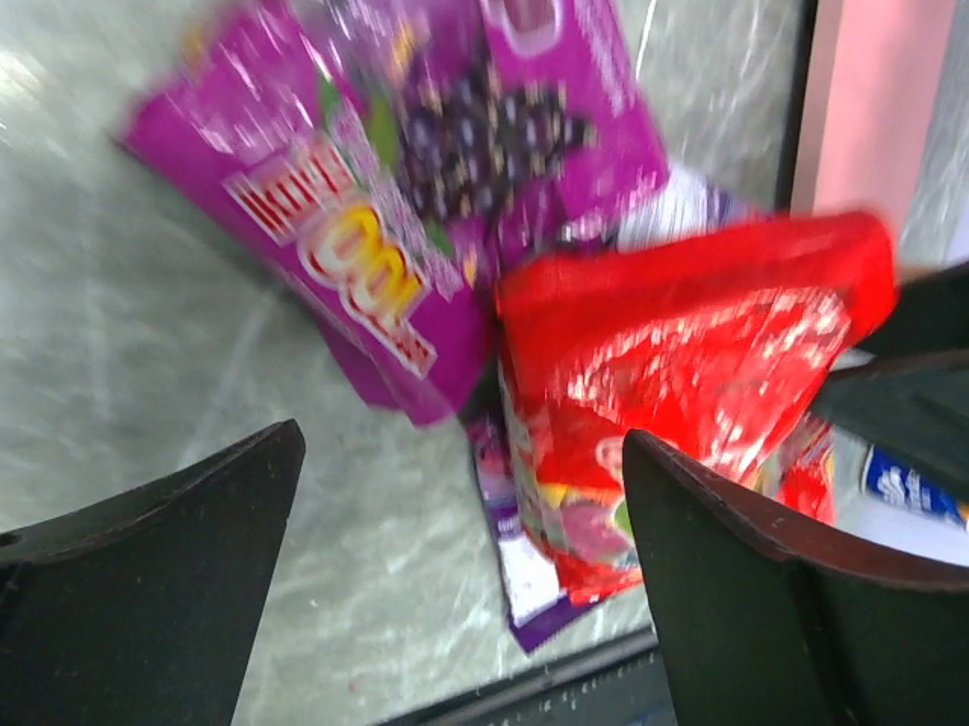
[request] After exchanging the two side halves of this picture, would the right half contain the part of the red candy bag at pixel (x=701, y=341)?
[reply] no
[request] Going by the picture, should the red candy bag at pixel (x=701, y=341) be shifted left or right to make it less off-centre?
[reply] left
